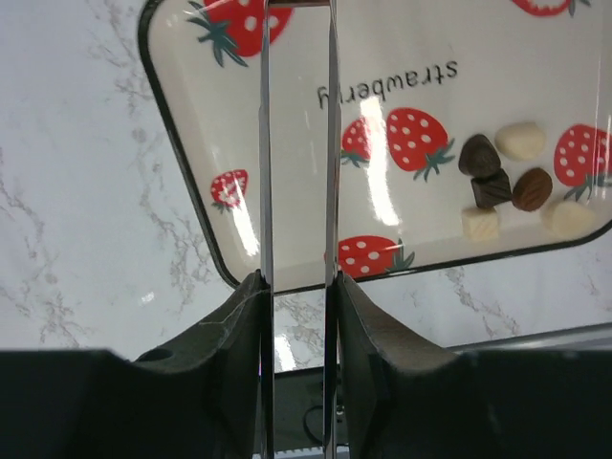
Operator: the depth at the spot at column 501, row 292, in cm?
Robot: 35.8 centimetres.
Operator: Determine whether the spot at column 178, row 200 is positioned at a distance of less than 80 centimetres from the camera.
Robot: Yes.
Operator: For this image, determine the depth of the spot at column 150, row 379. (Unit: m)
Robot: 0.043 metres.
